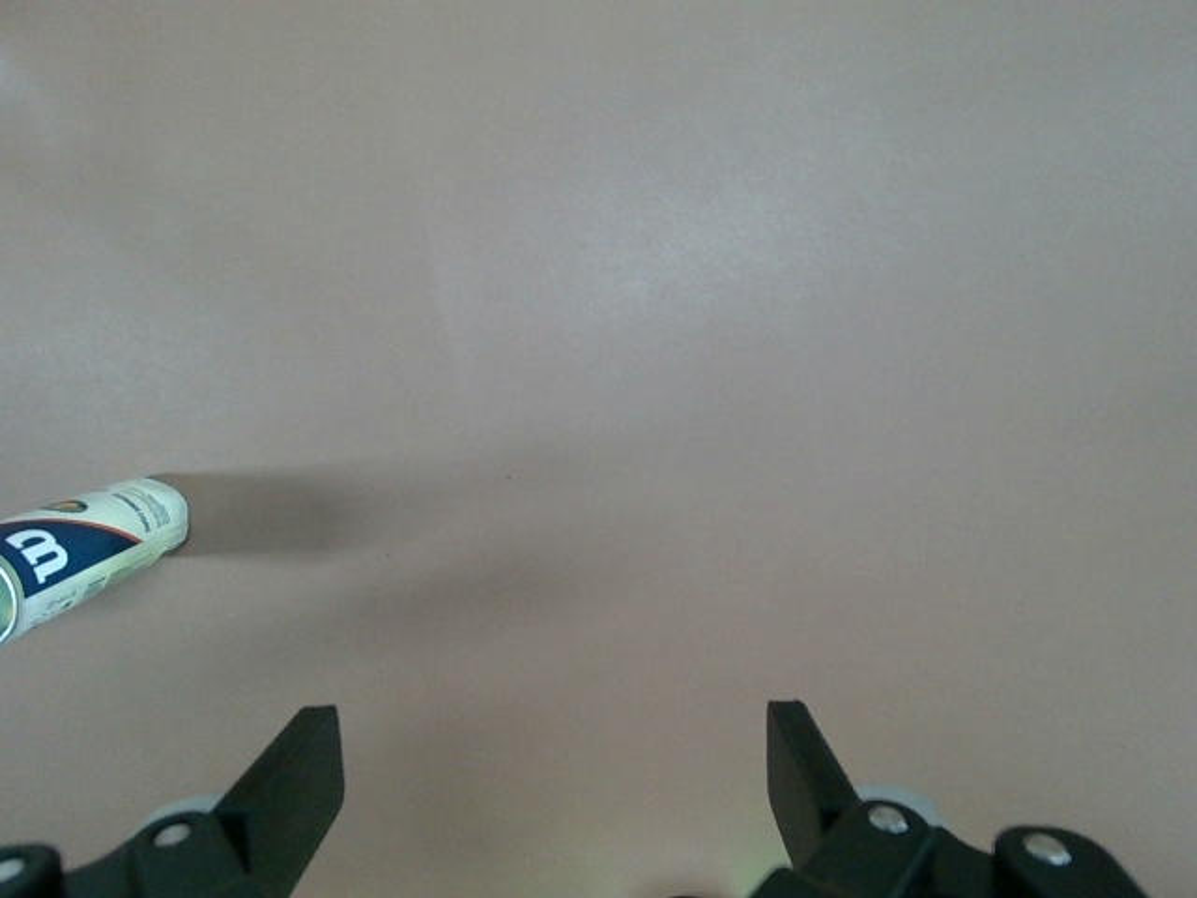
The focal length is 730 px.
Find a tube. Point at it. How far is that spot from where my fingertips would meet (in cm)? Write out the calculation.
Where the fingertips would meet: at (555, 715), depth ≈ 16.4 cm
Tube: at (94, 539), depth ≈ 50.8 cm
Ahead = object depth - fingertip depth = 50.8 - 16.4 = 34.4 cm
Right of the fingertips ≈ -35.0 cm
Down from the fingertips ≈ 0.2 cm
Distance = √(ahead² + right² + down²) = √(34.4² + (-35.0)² + 0.2²) = 49.1 cm
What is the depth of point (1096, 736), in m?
0.695
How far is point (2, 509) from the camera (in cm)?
63.2
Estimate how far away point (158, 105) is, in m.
0.587
